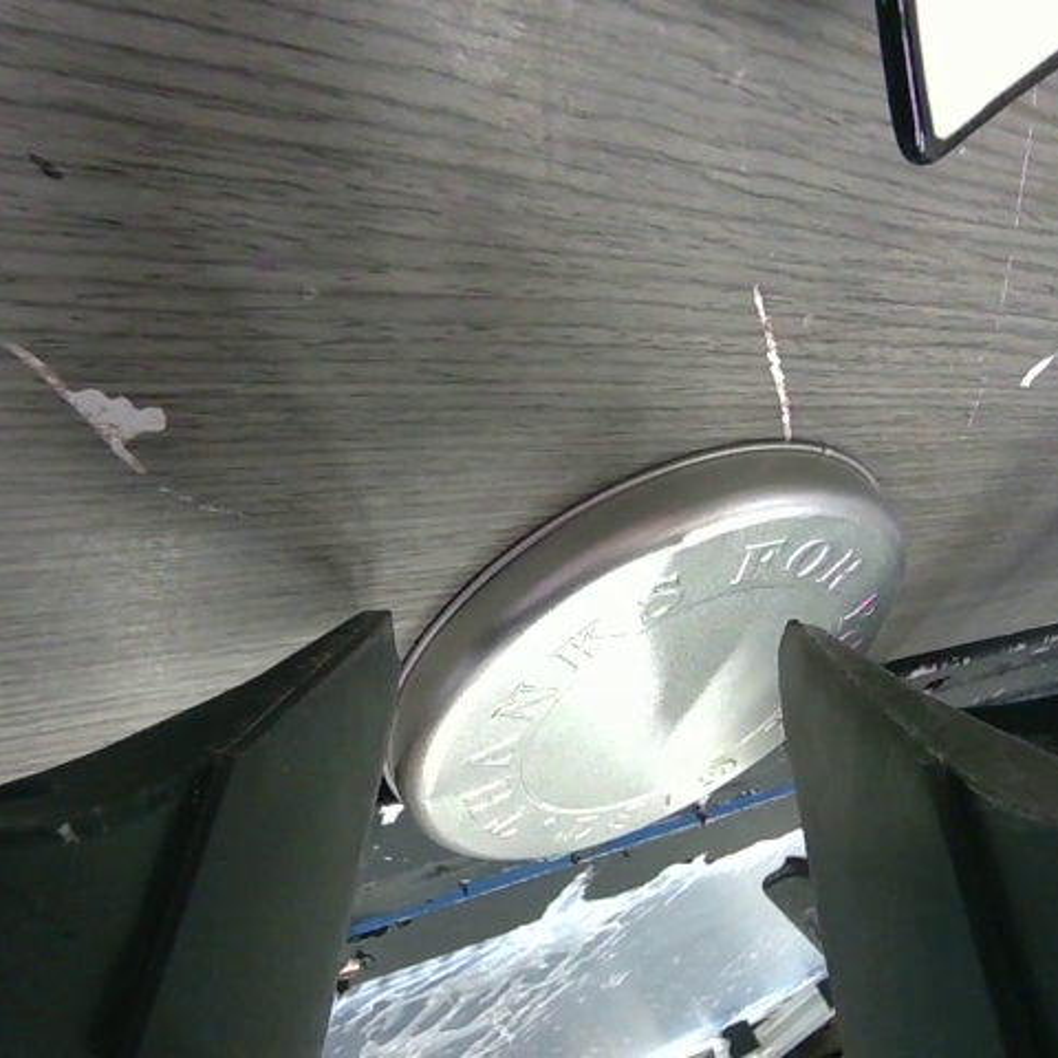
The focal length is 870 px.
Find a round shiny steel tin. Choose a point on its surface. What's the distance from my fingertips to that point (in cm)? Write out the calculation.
Where the fingertips would meet: at (584, 631), depth ≈ 14.9 cm
Round shiny steel tin: at (589, 688), depth ≈ 18.1 cm
Forward = object depth − fingertip depth = 18.1 − 14.9 = 3.2 cm
Right of the fingertips ≈ 0.1 cm
Down from the fingertips ≈ 1.6 cm
Total distance = √(forward² + right² + down²) = √(3.2² + 0.1² + 1.6²) = 3.6 cm
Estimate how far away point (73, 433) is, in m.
0.11
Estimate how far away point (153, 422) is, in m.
0.11
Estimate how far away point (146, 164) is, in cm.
8.9
